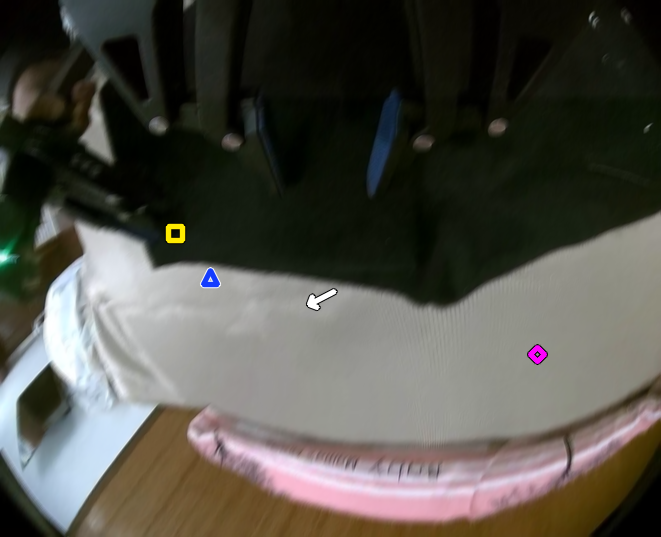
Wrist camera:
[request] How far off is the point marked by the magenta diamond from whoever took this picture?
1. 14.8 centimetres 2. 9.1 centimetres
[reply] 1
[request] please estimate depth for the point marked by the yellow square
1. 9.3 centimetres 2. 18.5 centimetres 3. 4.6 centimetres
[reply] 2
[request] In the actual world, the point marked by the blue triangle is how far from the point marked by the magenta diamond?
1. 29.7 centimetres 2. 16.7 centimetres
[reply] 1
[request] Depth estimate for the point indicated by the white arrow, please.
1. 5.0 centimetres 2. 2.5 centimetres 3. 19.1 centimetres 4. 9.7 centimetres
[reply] 3
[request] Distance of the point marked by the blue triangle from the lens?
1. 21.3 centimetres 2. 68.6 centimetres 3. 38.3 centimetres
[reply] 1
